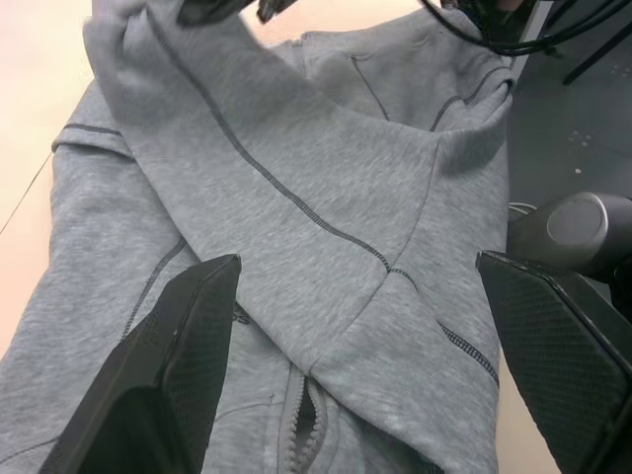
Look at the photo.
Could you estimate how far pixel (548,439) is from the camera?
About 7.3 centimetres.
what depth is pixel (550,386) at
I'd say 7.2 centimetres.
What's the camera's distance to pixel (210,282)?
It's roughly 8.0 centimetres from the lens.
